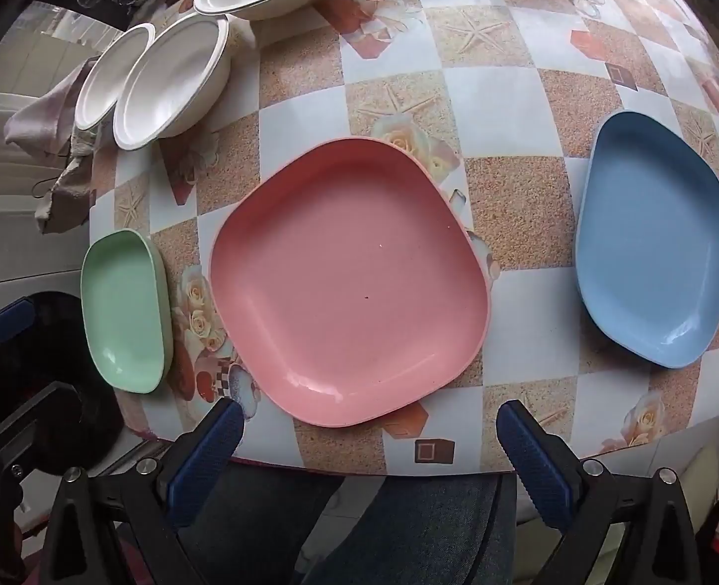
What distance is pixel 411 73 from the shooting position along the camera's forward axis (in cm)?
16.2

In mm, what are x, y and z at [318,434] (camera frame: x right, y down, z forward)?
(-31, 105, 209)

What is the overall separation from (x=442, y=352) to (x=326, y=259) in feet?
0.291

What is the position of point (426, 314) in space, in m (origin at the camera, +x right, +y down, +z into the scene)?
(0.039, 0.013, 0.174)

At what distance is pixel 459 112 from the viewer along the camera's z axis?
6.24 inches

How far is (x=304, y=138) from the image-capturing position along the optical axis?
7.27 inches

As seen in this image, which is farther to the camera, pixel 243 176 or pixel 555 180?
pixel 243 176

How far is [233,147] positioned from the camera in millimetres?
201

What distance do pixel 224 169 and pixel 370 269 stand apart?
0.138 meters

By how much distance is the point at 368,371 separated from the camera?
188 millimetres

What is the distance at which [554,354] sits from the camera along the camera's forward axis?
159 millimetres

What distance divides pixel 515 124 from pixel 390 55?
0.310 ft

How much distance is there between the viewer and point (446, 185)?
0.167 meters

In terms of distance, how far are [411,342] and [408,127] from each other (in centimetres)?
13.3

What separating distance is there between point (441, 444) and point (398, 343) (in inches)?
3.13

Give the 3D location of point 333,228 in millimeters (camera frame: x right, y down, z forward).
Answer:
(-16, -39, 182)

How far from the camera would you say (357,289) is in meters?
0.184

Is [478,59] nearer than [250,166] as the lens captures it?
Yes

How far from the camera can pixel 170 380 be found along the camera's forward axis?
9.81 inches

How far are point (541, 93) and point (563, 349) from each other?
0.542ft
